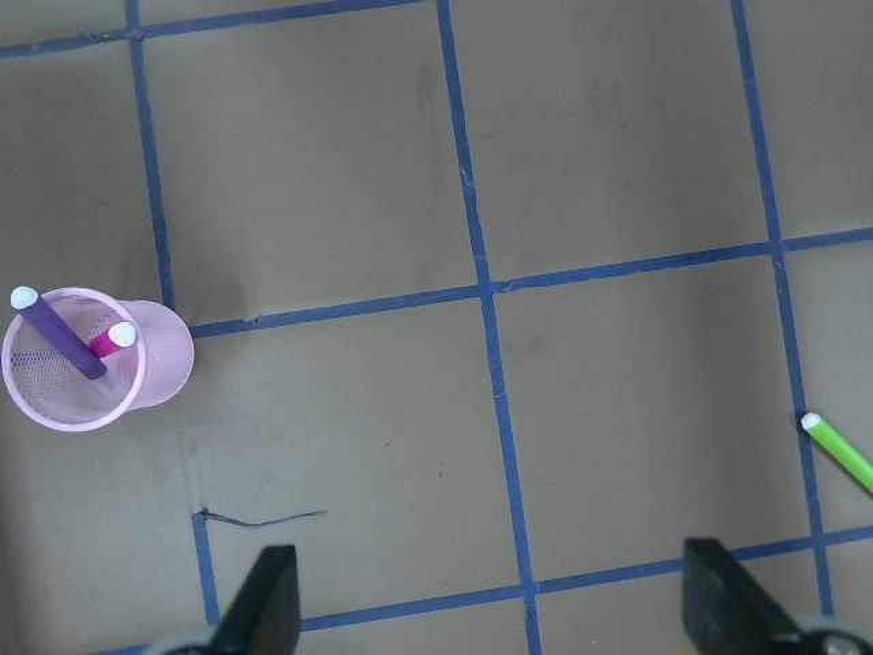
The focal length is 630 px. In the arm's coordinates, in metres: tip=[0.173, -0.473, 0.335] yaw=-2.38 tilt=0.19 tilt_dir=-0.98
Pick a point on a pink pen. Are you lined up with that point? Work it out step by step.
Pink pen: pixel (119, 335)
Spot straight below the gripper: (443, 433)
Error right in the picture ≈ -0.197 m
Error up in the picture ≈ 0.073 m
Picture right, in the arm's axes = (cos(yaw), sin(yaw)) = (cos(-2.38), sin(-2.38)) = (-0.724, -0.690)
Picture up, in the arm's axes = (-sin(yaw), cos(yaw)) = (0.690, -0.724)
Move = error right · picture right + error up · picture up = -0.197 · (-0.724, -0.690) + 0.073 · (0.690, -0.724) = (0.193, 0.083) m
Target = tip + move = (0.173, -0.473) + (0.193, 0.083) = (0.366, -0.390) m
Distance to move = √(0.193² + 0.083²) = 0.210 m
Lined up (within 0.02 m)? 0.210 ≥ 0.02, so no
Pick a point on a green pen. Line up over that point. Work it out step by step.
Green pen: pixel (813, 423)
Spot straight below the gripper: (443, 433)
Error right in the picture ≈ 0.291 m
Error up in the picture ≈ 0.001 m
Picture right, in the arm's axes = (cos(yaw), sin(yaw)) = (cos(-2.38), sin(-2.38)) = (-0.724, -0.690)
Picture up, in the arm's axes = (-sin(yaw), cos(yaw)) = (0.690, -0.724)
Move = error right · picture right + error up · picture up = 0.291 · (-0.724, -0.690) + 0.001 · (0.690, -0.724) = (-0.210, -0.202) m
Target = tip + move = (0.173, -0.473) + (-0.210, -0.202) = (-0.037, -0.675) m
Distance to move = √((-0.210)² + (-0.202)²) = 0.291 m
Lined up to begin with (within 0.02 m)? 0.291 ≥ 0.02, so no
